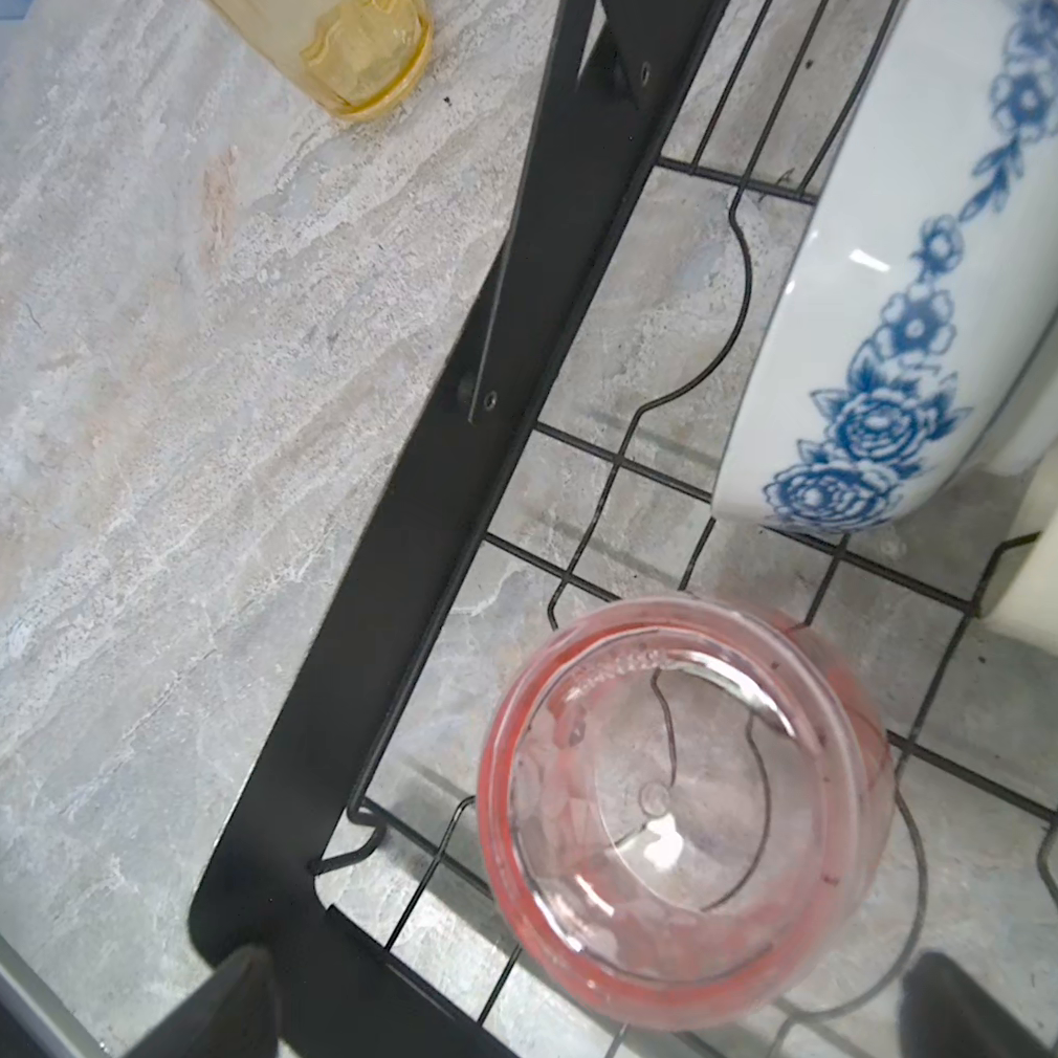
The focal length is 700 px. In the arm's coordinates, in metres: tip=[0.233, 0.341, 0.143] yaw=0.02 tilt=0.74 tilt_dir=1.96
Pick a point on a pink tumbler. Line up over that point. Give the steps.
Pink tumbler: pixel (683, 810)
Spot straight below the gripper: (613, 957)
Offset right in the image: about 0.011 m
Offset up in the image: about 0.021 m
Image right, in the arm's axes = (cos(yaw), sin(yaw)) = (cos(0.02), sin(0.02)) = (1.000, 0.020)
Image up, in the arm's axes = (-sin(yaw), cos(yaw)) = (-0.020, 1.000)
Move = offset right * image right + offset up * image up = 0.011 * (1.000, 0.020) + 0.021 * (-0.020, 1.000) = (0.011, 0.021) m
New position = tip + move = (0.233, 0.341) + (0.011, 0.021) = (0.244, 0.362) m
Length of the move = sqrt(0.011^2 + 0.021^2) = 0.024 m
Lined up before moving (within 0.02 m)? 0.024 >= 0.02, so no
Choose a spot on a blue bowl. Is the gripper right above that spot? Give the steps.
Blue bowl: pixel (922, 286)
Spot straight below the gripper: (613, 957)
Offset right in the image: about 0.053 m
Offset up in the image: about 0.096 m
Image right, in the arm's axes = (cos(yaw), sin(yaw)) = (cos(0.02), sin(0.02)) = (1.000, 0.020)
Image up, in the arm's axes = (-sin(yaw), cos(yaw)) = (-0.020, 1.000)
Move = offset right * image right + offset up * image up = 0.053 * (1.000, 0.020) + 0.096 * (-0.020, 1.000) = (0.051, 0.097) m
New position = tip + move = (0.233, 0.341) + (0.051, 0.097) = (0.284, 0.438) m
Length of the move = sqrt(0.051^2 + 0.097^2) = 0.110 m
Lined up (within 0.02 m)? 0.110 >= 0.02, so no
